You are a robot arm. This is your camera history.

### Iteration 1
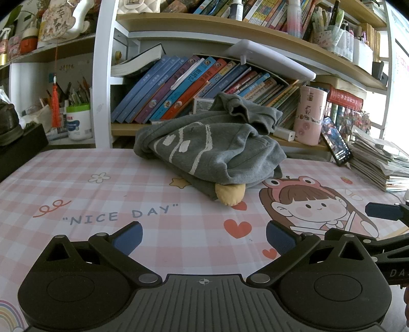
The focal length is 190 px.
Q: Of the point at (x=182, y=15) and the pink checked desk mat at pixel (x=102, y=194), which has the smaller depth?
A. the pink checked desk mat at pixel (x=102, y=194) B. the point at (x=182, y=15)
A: A.
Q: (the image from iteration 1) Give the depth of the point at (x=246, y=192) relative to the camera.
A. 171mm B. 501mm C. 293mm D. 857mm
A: C.
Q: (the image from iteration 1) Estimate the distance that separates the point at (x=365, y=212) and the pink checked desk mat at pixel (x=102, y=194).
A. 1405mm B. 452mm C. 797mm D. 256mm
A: B.

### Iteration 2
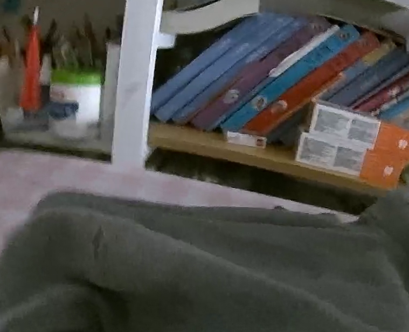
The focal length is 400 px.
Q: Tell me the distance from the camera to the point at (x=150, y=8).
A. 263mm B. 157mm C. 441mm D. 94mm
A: C.
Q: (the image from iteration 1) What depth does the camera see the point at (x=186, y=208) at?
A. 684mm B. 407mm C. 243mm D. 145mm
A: C.
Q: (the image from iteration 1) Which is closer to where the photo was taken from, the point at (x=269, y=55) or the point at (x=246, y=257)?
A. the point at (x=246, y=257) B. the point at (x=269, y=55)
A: A.
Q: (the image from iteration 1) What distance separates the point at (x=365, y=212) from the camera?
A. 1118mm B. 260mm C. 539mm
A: B.
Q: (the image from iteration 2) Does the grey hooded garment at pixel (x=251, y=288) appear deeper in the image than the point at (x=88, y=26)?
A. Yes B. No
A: B.
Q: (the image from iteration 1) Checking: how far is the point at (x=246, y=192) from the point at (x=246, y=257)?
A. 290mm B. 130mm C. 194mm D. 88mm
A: B.
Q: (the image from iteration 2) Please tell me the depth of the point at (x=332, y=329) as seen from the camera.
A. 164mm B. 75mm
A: A.
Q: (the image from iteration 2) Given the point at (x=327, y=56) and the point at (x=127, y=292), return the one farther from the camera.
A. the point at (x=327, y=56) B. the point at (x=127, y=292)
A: A.
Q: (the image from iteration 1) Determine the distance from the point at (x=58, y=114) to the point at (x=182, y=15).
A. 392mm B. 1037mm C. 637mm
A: A.
